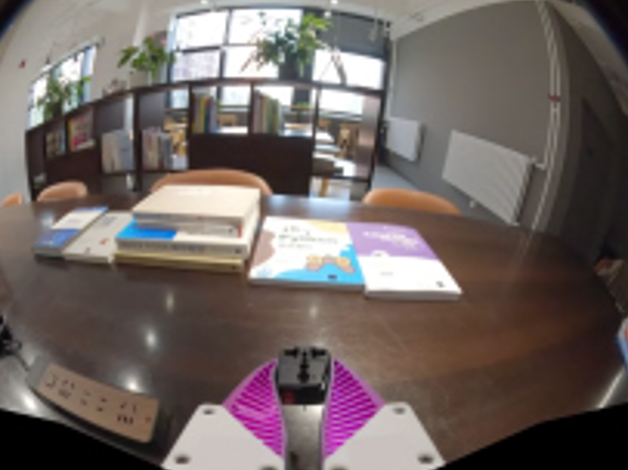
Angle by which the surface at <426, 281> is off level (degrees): 3
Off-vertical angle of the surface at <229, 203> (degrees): 87
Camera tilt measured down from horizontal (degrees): 27
